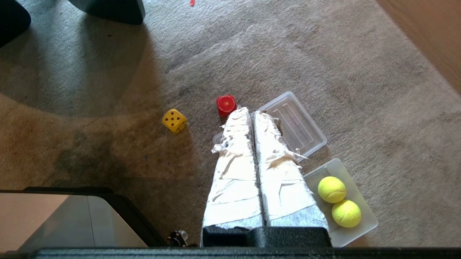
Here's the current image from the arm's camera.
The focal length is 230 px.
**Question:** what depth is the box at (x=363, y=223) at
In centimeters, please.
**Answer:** 55.6 cm

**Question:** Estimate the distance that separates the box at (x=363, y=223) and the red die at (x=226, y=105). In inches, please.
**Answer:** 17.6 in

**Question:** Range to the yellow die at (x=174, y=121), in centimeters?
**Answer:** 61.4 cm

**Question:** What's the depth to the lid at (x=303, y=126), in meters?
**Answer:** 0.657 m

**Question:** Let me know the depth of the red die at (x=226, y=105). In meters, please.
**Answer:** 0.626 m

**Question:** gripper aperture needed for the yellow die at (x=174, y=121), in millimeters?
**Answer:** 64 mm

